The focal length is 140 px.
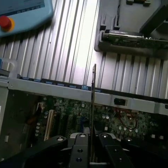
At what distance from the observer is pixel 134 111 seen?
1.134ft

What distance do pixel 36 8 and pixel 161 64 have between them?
366 millimetres

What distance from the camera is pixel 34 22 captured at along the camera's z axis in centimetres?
35.0

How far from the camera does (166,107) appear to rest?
8.70 inches

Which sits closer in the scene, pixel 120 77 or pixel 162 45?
pixel 162 45

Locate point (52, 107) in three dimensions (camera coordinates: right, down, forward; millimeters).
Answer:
(-82, 59, 354)

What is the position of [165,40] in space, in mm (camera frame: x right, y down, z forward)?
(176, -93, 300)

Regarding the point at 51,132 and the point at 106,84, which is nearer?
the point at 51,132

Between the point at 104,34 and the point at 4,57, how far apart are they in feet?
0.91

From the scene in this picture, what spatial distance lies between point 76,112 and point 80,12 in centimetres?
27.8

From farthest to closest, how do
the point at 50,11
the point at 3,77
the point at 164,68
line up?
the point at 164,68 → the point at 50,11 → the point at 3,77

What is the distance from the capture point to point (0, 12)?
0.36 m

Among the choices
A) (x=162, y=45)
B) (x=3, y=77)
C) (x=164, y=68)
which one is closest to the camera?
(x=3, y=77)

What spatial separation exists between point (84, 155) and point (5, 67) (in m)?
0.38

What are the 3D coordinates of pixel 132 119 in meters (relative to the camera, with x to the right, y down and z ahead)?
(0.123, 0.090, 0.351)

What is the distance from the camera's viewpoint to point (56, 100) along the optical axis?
35.6 centimetres

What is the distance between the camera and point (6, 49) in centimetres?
38.1

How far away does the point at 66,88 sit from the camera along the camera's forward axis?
20.6 cm

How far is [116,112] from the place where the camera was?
35.1 centimetres

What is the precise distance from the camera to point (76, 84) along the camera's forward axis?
37.0cm

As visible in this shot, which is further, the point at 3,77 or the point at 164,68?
the point at 164,68

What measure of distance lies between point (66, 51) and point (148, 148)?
333mm
